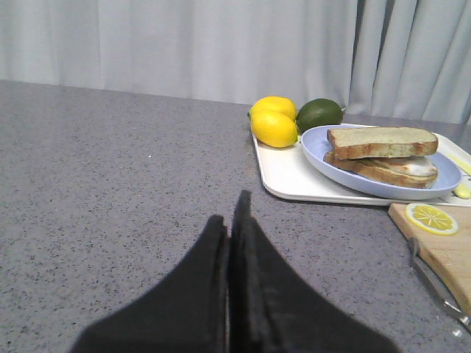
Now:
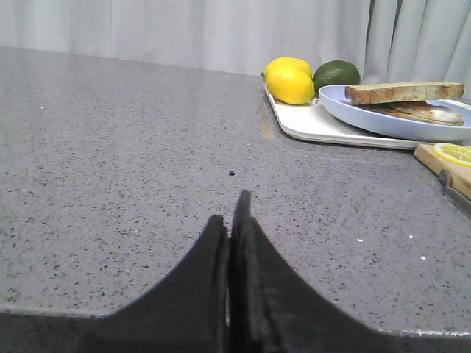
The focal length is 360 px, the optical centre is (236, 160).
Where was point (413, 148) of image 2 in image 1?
[387, 206]
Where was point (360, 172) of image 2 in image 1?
[335, 240]
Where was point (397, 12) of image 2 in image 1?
[381, 44]
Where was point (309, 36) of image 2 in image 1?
[295, 66]
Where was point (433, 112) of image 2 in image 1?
[408, 167]
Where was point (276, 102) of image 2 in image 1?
[260, 146]
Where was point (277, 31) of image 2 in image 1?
[264, 61]
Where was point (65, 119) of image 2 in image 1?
[55, 184]
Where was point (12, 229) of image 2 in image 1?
[10, 342]
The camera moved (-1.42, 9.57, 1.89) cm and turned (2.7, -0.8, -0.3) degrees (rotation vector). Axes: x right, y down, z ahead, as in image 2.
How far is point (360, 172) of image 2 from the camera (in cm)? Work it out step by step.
Same point in image 1: (335, 240)
Lens distortion: small
Corrected for the turn = (335, 240) rotated by (-2.7, 0.8, 0.3) degrees = (341, 259)
Parallax in y = 259 - 172 = 87 px
Pixels from centre = 259 - 160 = 99 px
Depth = (focal length * move down - pixels from centre * move ahead) / parallax = (360 * 9.57 - 99 * 1.89) / 87 = (3445.2 - 187.11) / 87 = 3258.09 / 87 = 37.4 cm
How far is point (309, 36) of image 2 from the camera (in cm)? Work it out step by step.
Same point in image 1: (295, 66)
Lens distortion: small
Corrected for the turn = (295, 66) rotated by (-2.7, 0.8, 0.3) degrees = (300, 84)
Parallax in y = 84 - 36 = 48 px
Pixels from centre = 84 - 160 = -76 px
Depth = (focal length * move down - pixels from centre * move ahead) / parallax = (360 * 9.57 - (-76) * 1.89) / 48 = (3445.2 - (-143.64)) / 48 = 3588.84 / 48 = 74.8 cm
